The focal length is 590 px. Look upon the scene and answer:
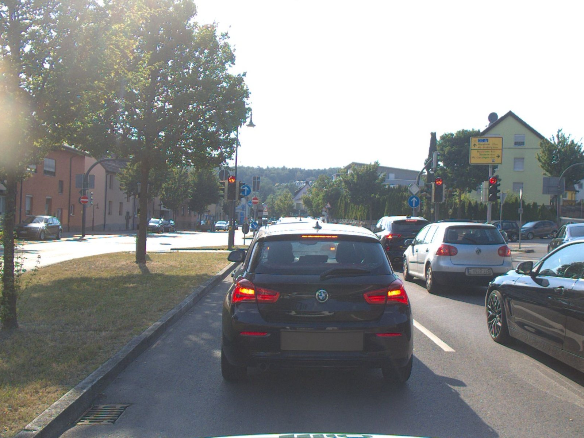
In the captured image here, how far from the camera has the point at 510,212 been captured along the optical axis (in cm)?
5562

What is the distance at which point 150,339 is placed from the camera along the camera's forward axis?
269 inches

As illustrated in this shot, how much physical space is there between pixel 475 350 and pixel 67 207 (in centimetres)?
5030

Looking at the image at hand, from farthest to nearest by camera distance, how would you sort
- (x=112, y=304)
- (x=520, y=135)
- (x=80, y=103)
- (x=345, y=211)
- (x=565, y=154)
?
(x=345, y=211), (x=520, y=135), (x=565, y=154), (x=112, y=304), (x=80, y=103)

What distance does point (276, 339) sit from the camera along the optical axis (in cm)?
493

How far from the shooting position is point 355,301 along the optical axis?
489cm

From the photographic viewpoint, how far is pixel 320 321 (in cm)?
479

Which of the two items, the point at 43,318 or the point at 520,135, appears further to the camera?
the point at 520,135

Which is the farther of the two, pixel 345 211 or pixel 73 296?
pixel 345 211

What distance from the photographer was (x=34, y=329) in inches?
277

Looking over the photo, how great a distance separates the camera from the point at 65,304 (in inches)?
363

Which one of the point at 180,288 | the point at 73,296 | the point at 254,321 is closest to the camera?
the point at 254,321

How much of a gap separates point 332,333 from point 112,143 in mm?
11821

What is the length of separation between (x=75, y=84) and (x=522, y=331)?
5832mm

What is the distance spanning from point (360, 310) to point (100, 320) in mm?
4200

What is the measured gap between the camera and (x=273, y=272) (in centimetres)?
486

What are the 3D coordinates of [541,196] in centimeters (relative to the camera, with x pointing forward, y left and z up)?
(6803, -2889, 246)

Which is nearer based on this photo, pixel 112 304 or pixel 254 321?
pixel 254 321

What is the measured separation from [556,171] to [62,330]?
59.3 metres

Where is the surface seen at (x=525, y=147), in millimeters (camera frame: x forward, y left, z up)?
(68656, -27194, 7939)

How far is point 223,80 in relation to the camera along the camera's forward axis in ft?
50.8

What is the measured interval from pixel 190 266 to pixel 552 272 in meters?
12.0

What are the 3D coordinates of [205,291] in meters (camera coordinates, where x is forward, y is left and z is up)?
(11.50, 1.69, -1.35)
